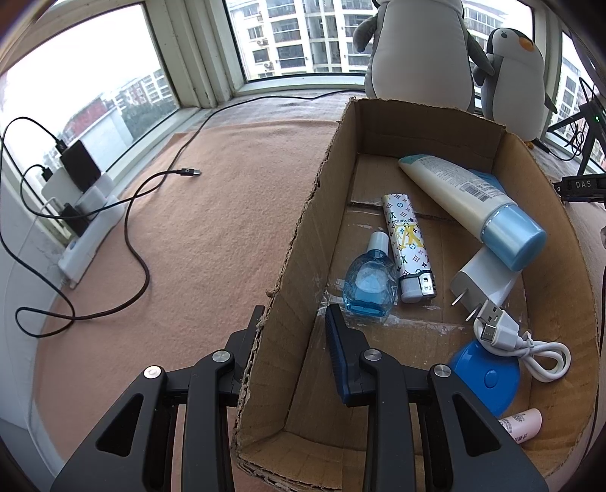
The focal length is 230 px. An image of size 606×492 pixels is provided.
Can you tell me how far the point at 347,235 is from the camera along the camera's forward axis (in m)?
0.163

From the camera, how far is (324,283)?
139 mm

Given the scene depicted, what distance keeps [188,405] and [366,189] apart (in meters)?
0.185

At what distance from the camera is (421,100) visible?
0.793 feet

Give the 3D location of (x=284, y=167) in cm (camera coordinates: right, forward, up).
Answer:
(-1.5, 22.6, 8.5)

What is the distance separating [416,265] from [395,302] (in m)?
0.026

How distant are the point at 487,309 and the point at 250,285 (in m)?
0.146

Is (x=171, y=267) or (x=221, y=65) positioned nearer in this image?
(x=171, y=267)

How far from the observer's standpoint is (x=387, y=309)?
0.117 meters

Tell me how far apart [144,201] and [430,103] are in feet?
1.342

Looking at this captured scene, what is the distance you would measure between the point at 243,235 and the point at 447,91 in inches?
12.99

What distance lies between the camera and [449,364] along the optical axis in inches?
3.80

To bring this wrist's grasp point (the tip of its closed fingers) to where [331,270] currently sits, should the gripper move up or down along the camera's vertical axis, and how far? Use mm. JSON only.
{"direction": "up", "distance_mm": 23}

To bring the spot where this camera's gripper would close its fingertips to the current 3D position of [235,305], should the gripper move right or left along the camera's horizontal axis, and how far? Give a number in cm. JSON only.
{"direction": "left", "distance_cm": 4.2}

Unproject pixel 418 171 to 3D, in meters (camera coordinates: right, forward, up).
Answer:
(0.095, 0.161, 0.064)

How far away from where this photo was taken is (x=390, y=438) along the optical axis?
0.138ft

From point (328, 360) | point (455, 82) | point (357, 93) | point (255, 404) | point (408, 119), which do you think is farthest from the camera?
point (357, 93)

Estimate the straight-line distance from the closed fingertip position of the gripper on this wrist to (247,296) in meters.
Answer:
0.040

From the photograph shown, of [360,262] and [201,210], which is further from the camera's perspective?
[201,210]

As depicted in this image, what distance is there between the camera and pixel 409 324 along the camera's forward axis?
0.119 meters

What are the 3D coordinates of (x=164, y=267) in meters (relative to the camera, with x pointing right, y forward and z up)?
(-0.116, 0.176, -0.013)

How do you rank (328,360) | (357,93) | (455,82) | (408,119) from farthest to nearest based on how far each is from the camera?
1. (357,93)
2. (455,82)
3. (408,119)
4. (328,360)

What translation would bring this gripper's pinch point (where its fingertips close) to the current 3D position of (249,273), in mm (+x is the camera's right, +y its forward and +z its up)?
(-35, 30, 19)

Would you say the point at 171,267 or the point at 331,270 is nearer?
the point at 331,270

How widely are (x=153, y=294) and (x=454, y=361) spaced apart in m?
0.214

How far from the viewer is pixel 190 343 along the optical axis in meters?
0.135

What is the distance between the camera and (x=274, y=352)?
0.258ft
